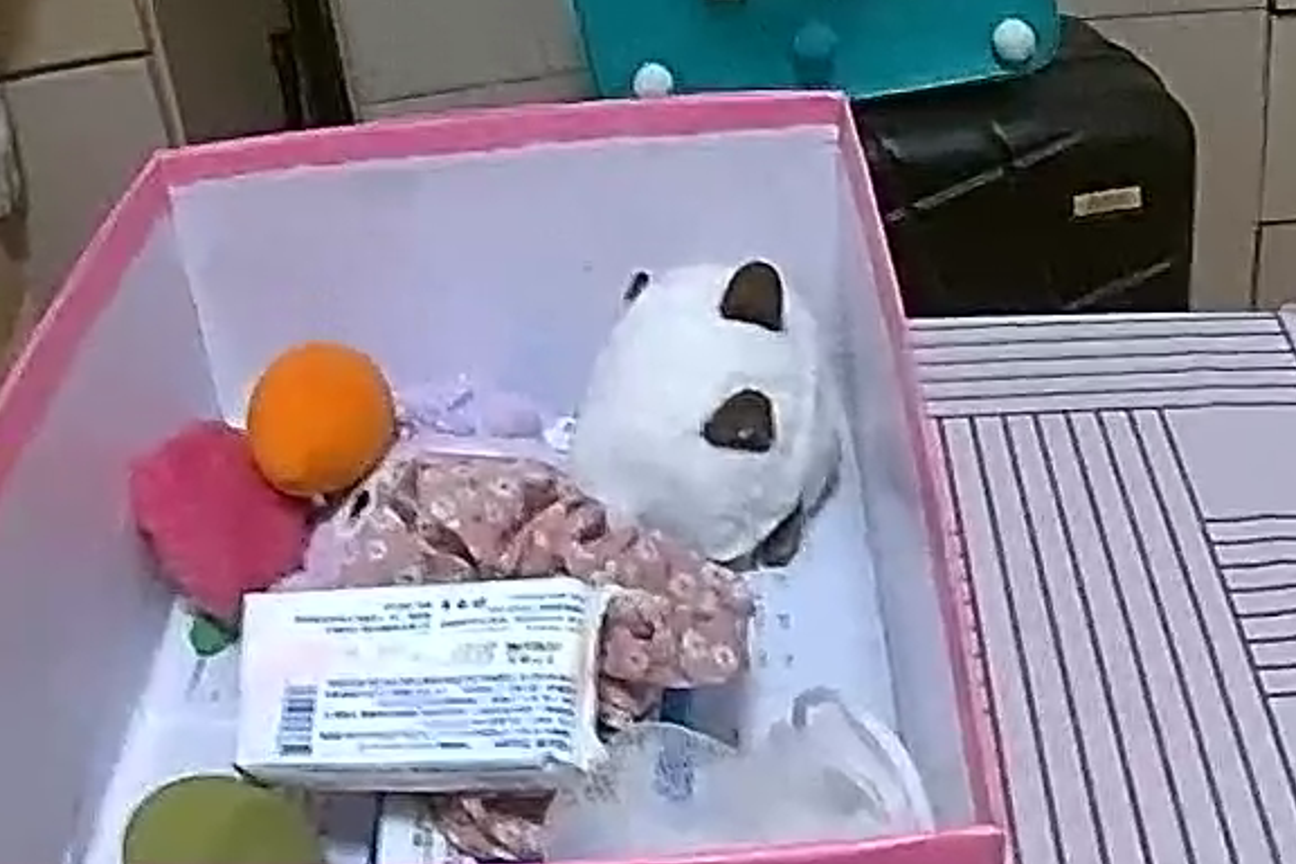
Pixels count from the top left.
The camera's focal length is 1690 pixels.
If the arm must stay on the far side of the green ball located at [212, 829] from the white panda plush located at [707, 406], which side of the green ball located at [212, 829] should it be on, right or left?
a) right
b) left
b) left
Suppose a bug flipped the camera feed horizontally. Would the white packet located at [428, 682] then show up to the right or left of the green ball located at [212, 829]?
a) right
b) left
b) left
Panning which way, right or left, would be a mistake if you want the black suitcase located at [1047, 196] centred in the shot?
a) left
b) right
a) left
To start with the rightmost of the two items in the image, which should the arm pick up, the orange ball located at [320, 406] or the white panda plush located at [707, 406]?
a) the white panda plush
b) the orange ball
a) the white panda plush
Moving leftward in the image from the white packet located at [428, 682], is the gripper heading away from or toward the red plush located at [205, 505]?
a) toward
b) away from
a) toward
